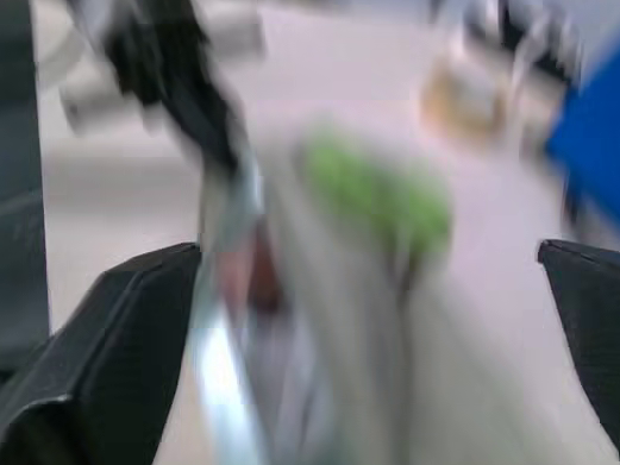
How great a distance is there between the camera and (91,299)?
7.1cm

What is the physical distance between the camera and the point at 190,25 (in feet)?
0.81

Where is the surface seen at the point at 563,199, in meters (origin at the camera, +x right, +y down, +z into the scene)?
(0.306, -0.040, 0.551)

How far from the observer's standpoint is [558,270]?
9.3 centimetres

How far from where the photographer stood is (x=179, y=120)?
25.5cm

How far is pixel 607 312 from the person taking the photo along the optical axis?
75 mm

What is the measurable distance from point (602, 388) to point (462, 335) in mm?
304

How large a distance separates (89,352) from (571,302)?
0.08 m

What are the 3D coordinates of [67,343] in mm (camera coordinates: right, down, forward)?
(-32, 15, 63)

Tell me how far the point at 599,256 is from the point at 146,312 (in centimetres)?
7.7

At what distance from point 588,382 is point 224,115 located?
0.22m

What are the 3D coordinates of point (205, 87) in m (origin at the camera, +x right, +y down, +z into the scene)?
(-0.057, -0.079, 0.258)

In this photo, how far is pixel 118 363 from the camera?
64 millimetres

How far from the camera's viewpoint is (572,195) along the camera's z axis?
0.52m

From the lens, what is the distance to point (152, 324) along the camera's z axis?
0.246ft

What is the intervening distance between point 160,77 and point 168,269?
0.20 m

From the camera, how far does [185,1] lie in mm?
243
